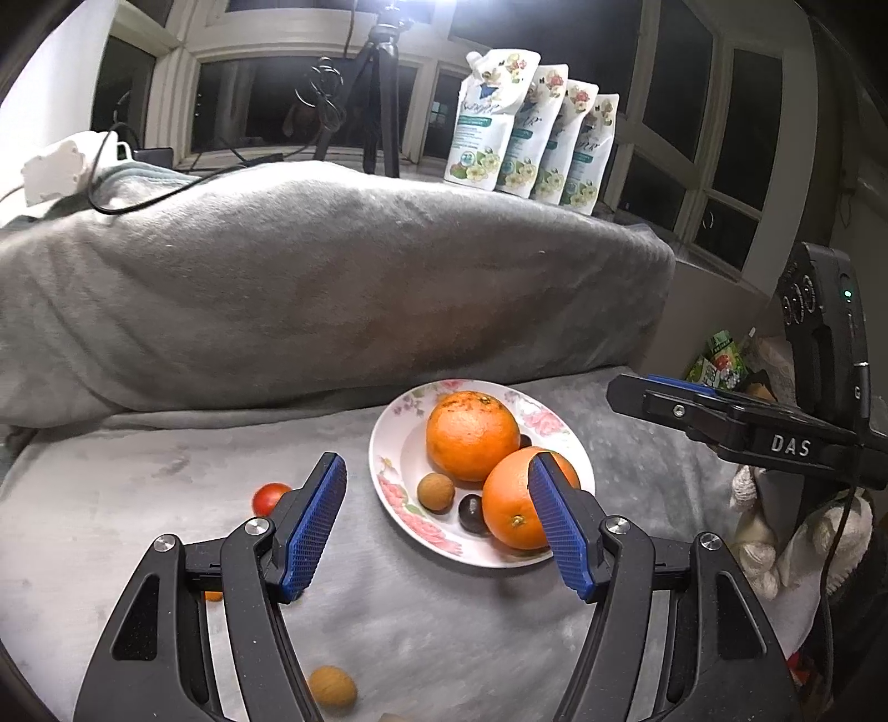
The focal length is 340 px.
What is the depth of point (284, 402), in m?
0.283
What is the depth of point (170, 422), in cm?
23.4
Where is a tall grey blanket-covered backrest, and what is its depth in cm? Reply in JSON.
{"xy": [332, 289], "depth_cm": 22.4}
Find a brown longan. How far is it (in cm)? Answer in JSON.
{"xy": [436, 491], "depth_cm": 22.3}
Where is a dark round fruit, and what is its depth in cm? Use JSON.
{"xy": [471, 509], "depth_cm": 21.9}
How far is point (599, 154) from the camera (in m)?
0.420
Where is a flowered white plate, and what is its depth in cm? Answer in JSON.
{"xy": [395, 467], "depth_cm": 24.1}
